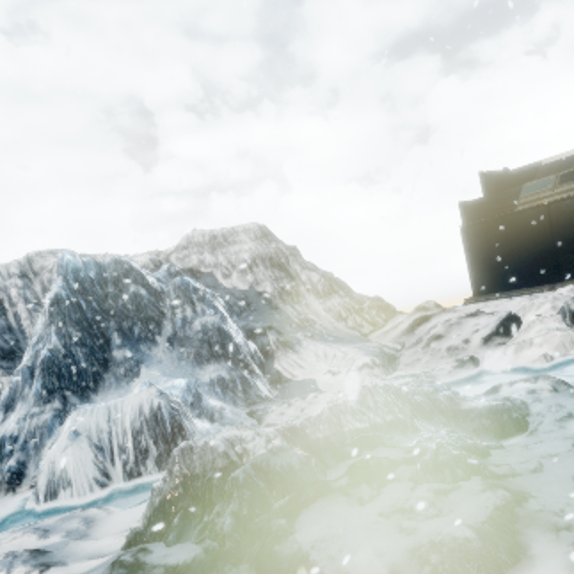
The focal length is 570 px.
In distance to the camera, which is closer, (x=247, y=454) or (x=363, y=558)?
(x=363, y=558)

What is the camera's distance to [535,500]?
484 centimetres

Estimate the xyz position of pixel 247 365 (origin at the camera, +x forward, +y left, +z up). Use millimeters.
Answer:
(15459, 965, -2177)

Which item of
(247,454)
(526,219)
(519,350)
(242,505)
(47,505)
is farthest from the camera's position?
(526,219)

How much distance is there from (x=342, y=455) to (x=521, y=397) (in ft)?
11.7

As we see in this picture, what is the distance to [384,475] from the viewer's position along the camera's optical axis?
18.5ft

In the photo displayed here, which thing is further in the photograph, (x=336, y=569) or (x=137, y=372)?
(x=137, y=372)

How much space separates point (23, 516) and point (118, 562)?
5.40 meters

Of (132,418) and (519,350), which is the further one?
(519,350)

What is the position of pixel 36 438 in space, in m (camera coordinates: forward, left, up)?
(12.82, 5.22, -3.31)

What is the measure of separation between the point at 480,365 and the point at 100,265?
12.0 metres

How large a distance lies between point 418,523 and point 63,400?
11.1m

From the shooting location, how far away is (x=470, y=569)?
3995 mm

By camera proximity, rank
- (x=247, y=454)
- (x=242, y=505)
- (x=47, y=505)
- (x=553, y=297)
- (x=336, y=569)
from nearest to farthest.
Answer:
(x=336, y=569), (x=242, y=505), (x=247, y=454), (x=47, y=505), (x=553, y=297)

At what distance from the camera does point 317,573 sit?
445 cm

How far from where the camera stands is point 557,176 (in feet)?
61.8

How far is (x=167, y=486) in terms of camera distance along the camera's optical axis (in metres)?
6.66

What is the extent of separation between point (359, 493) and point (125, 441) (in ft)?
20.7

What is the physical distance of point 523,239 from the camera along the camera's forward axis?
62.4ft

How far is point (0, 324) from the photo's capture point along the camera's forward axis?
61.1ft

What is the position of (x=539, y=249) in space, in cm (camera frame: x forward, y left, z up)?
(1860, -866, 124)

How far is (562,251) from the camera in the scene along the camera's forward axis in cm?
1796

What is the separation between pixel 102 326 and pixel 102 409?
5.29 metres
